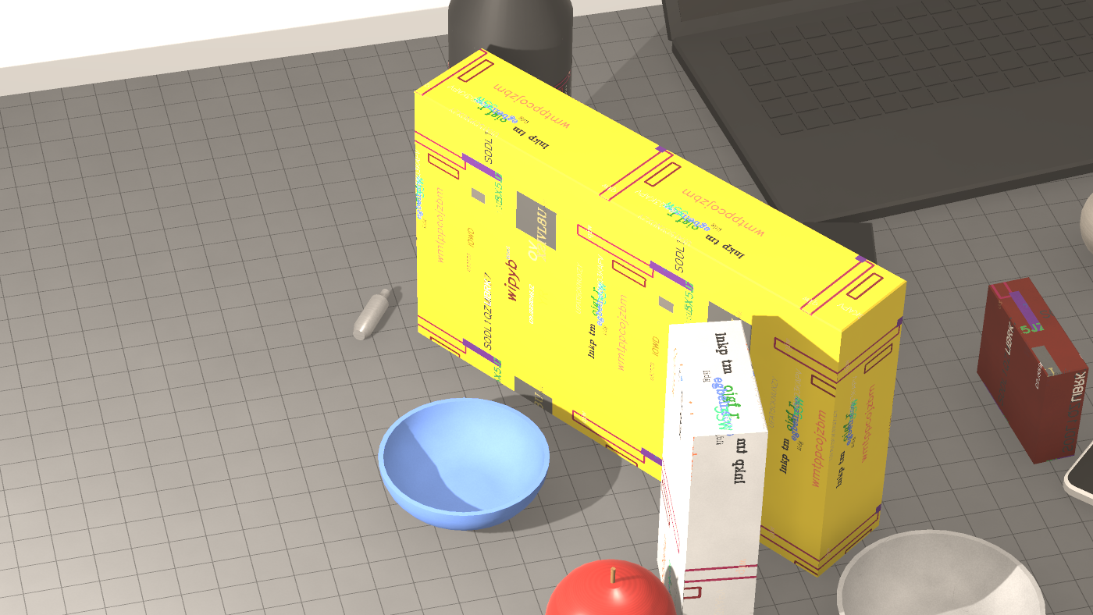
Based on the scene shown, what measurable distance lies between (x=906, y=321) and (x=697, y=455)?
0.376 metres

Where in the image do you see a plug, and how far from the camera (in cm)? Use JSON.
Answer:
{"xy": [371, 315], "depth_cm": 201.4}

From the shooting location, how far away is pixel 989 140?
2.157 meters

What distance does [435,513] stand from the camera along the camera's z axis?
72.93 inches

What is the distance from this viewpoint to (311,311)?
203.3cm

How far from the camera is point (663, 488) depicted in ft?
5.979

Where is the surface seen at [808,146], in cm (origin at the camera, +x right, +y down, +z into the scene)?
(17.4, -10.7, 214.9)

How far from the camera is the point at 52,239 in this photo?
2.084 metres

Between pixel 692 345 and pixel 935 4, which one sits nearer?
pixel 692 345

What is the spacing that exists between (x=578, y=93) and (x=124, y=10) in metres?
0.344

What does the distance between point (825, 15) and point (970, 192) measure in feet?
0.681

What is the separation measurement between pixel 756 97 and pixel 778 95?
1.5cm

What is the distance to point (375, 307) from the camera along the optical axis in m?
2.019

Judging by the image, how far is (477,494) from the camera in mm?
1905

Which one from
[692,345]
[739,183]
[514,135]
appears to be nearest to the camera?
[692,345]

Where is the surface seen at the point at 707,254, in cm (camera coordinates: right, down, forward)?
(8.9, -3.0, 178.6)

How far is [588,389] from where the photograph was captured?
6.316ft
